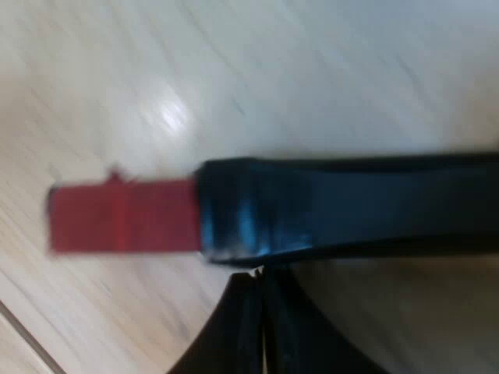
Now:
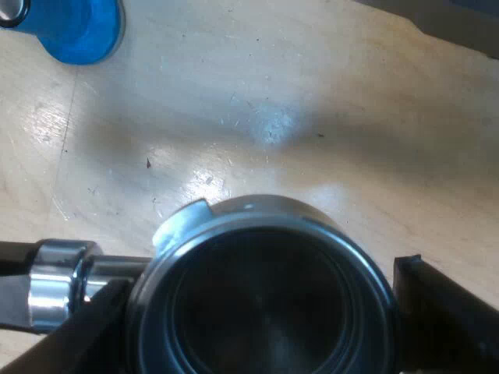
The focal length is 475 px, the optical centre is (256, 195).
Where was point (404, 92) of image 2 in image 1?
out of view
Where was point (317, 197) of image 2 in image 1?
out of view
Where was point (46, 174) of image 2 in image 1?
[178, 141]
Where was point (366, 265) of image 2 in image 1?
out of view
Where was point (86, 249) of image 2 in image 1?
moved
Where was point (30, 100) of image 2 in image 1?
out of view
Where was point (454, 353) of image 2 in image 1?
on the gripper
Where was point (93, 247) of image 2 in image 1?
moved
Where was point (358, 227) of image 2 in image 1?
out of view
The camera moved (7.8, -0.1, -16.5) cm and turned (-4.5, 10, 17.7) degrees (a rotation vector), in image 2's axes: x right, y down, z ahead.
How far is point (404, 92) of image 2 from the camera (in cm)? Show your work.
In image 1: out of view, so can't triangulate
Depth ≈ 25.1 cm
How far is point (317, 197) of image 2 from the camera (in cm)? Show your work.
In image 1: out of view, so can't triangulate
Depth ≈ 27.1 cm
